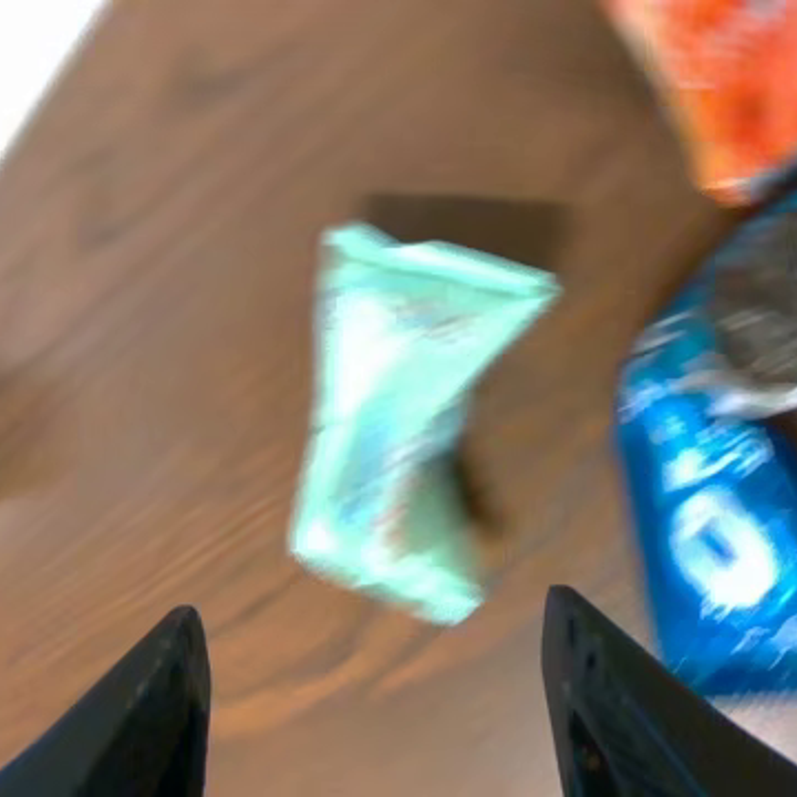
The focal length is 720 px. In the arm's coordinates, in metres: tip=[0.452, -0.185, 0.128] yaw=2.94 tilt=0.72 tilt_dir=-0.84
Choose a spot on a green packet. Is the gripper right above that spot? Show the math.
Green packet: pixel (428, 306)
Going straight down, the gripper lands at: (615, 515)
Gap right in the image ≈ -0.052 m
Gap up in the image ≈ 0.058 m
Image right, in the arm's axes = (cos(yaw), sin(yaw)) = (cos(2.94), sin(2.94)) = (-0.980, 0.200)
Image up, in the arm's axes = (-sin(yaw), cos(yaw)) = (-0.200, -0.980)
Move = gap right × image right + gap up × image up = -0.052 × (-0.980, 0.200) + 0.058 × (-0.200, -0.980) = (0.039, -0.067) m
Goal = tip + move = (0.452, -0.185) + (0.039, -0.067) = (0.491, -0.252) m
Length of the move = √(0.039² + (-0.067)²) = 0.078 m
Lined up (within 0.02 m)? 0.078 ≥ 0.02, so no
